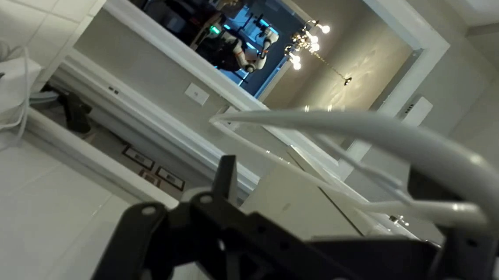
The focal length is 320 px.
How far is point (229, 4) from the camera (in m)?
3.976
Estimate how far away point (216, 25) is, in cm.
377.0
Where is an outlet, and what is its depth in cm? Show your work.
Position in the image: (195, 92)
Opposite edges: (187, 87), (206, 100)
Apparent size = sqrt((206 - 187)^2 + (100 - 87)^2) = 23 px
Physical size: about 11.5 cm
Depth = focal length * physical size / apparent size = 320 * 11.5 / 23 = 160.0 cm
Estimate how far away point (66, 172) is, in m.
0.637
